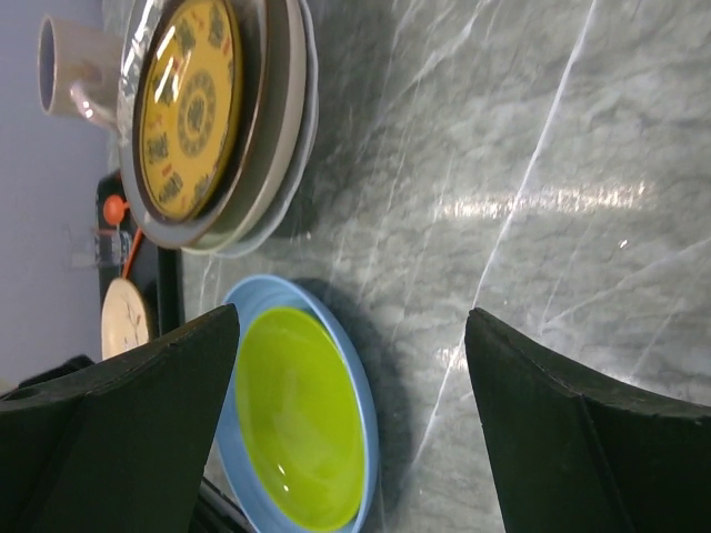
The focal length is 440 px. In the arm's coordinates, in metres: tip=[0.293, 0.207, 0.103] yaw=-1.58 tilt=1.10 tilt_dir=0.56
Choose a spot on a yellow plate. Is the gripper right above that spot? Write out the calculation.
Yellow plate: at (189, 122)
Spot straight below the gripper: (494, 298)
Gap right in the picture: about -0.180 m
Gap up in the picture: about 0.109 m
Picture right, in the arm's axes = (cos(yaw), sin(yaw)) = (cos(-1.58), sin(-1.58)) = (-0.009, -1.000)
Picture up, in the arm's axes = (-sin(yaw), cos(yaw)) = (1.000, -0.009)
Move = gap right * picture right + gap up * picture up = -0.180 * (-0.009, -1.000) + 0.109 * (1.000, -0.009) = (0.111, 0.179) m
Target = tip + move = (0.293, 0.207) + (0.111, 0.179) = (0.404, 0.386) m
Distance to move = sqrt(0.111^2 + 0.179^2) = 0.211 m
Lined up (within 0.02 m)? 0.211 >= 0.02, so no
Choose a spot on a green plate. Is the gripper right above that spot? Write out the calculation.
Green plate: at (297, 408)
Spot straight below the gripper: (494, 298)
Gap right in the picture: about -0.154 m
Gap up in the picture: about -0.091 m
Picture right, in the arm's axes = (cos(yaw), sin(yaw)) = (cos(-1.58), sin(-1.58)) = (-0.009, -1.000)
Picture up, in the arm's axes = (-sin(yaw), cos(yaw)) = (1.000, -0.009)
Move = gap right * picture right + gap up * picture up = -0.154 * (-0.009, -1.000) + (-0.091) * (1.000, -0.009) = (-0.090, 0.155) m
Target = tip + move = (0.293, 0.207) + (-0.090, 0.155) = (0.203, 0.362) m
Distance to move = sqrt((-0.090)^2 + 0.155^2) = 0.179 m
Lined up (within 0.02 m)? 0.179 >= 0.02, so no
